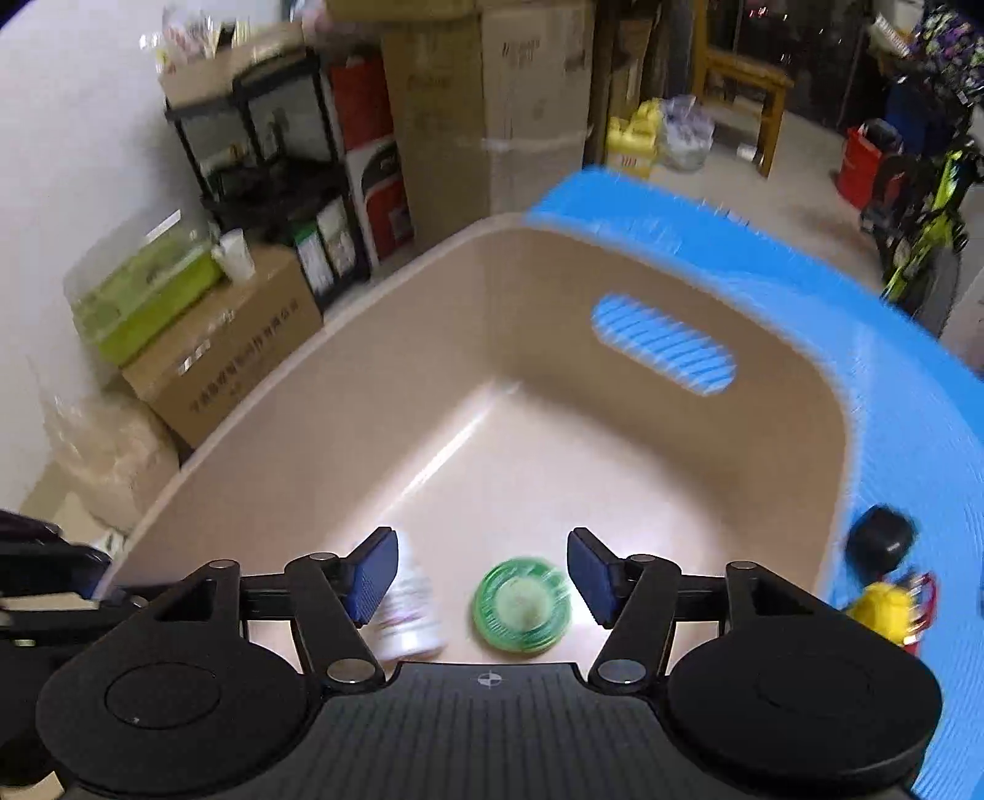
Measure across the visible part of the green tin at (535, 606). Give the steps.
True size ~ 4.9 cm
Opposite edges: (471, 606), (571, 606)
Apparent size = 571 - 471 = 100 px
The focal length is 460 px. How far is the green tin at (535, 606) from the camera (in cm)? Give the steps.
Distance = focal length * true size / apparent size = 460 * 4.9 / 100 = 22.5 cm
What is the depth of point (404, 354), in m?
0.218
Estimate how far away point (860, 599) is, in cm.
18.9
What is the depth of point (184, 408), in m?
0.683
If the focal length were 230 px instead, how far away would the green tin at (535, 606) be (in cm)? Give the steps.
Distance = focal length * true size / apparent size = 230 * 4.9 / 100 = 11.3 cm
